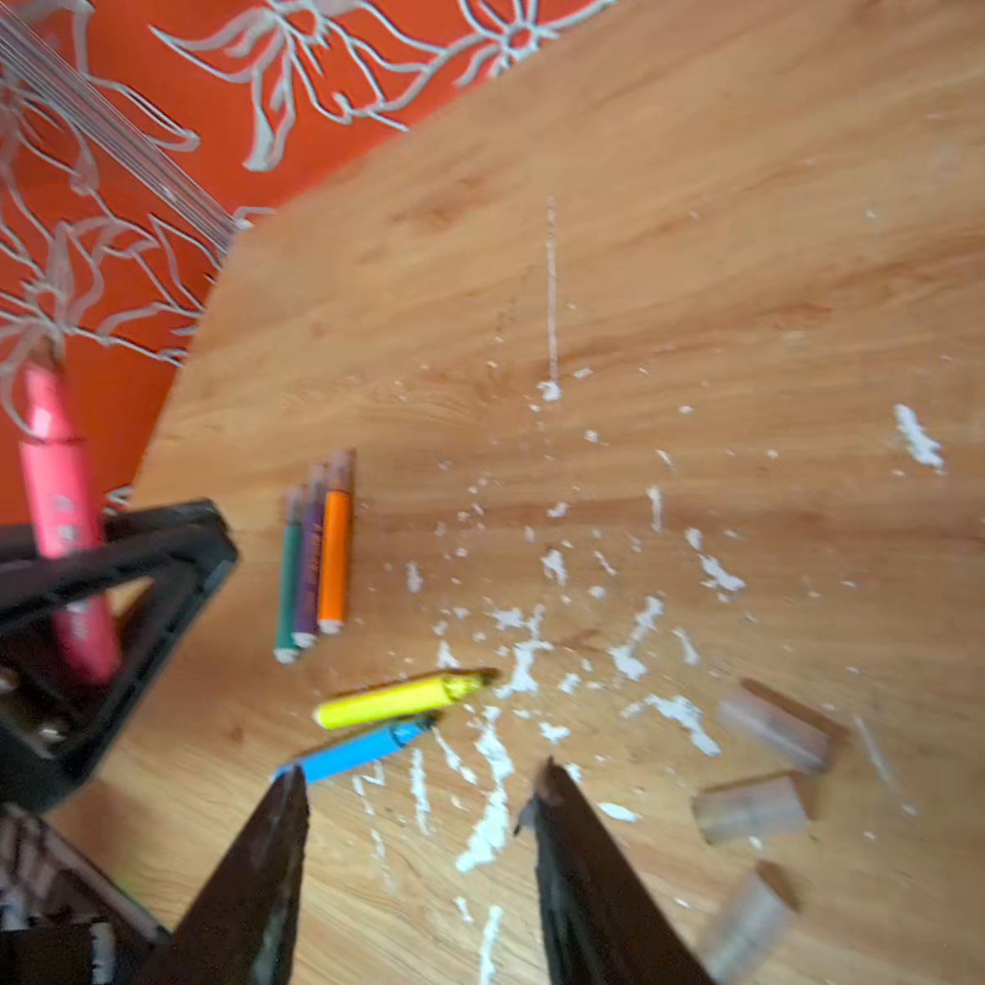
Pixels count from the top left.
Which side of the yellow pen at (431,692), left or right from the camera's view, can a gripper come in from sideways with no risk of bumping the pink pen at (68,527)? right
Hit the pink pen at (68,527) from its left side, as seen in the image: would it move toward the picture's middle? yes
